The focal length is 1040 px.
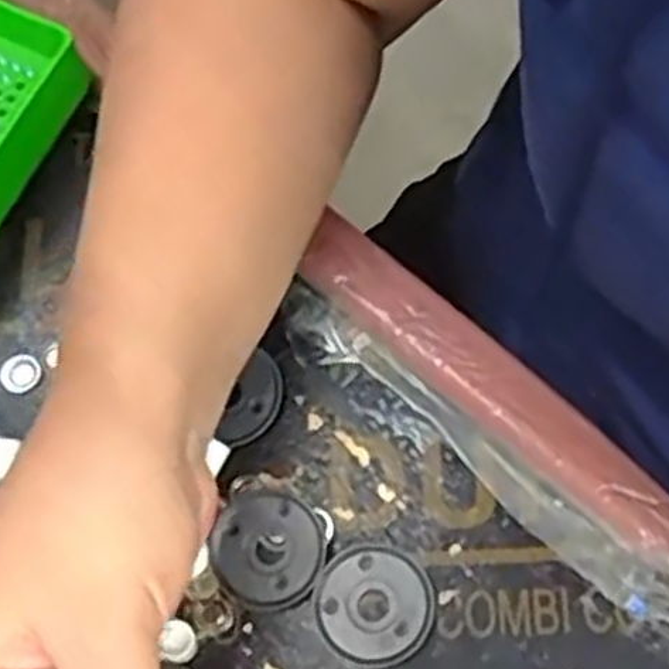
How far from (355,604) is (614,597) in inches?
3.73

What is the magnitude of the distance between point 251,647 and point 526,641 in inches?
3.97

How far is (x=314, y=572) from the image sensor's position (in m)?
0.381

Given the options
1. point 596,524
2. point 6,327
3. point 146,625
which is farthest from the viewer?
point 6,327

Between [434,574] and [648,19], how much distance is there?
0.220 m

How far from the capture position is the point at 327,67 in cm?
38.0

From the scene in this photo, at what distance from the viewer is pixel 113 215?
33.2 centimetres

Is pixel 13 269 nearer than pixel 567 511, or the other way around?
pixel 567 511

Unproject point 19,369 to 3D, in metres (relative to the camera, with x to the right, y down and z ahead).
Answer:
(-0.125, 0.014, 0.422)

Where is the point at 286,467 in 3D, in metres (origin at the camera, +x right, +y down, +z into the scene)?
(-0.018, 0.051, 0.399)

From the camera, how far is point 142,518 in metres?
0.290

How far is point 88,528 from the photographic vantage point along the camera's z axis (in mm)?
287

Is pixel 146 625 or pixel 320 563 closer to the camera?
pixel 146 625

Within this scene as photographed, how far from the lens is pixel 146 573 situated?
28.6 centimetres

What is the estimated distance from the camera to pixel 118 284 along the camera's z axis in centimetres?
31.7

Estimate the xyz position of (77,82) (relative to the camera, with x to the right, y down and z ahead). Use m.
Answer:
(-0.106, -0.104, 0.441)

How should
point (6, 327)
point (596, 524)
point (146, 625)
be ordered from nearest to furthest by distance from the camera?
point (146, 625)
point (596, 524)
point (6, 327)

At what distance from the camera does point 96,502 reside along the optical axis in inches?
11.39

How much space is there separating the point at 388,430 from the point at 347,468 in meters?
0.022

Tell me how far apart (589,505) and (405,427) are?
7.5cm

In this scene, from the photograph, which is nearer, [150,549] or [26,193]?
[150,549]

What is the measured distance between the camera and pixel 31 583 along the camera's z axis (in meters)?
0.284

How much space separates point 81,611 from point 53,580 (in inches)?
0.45
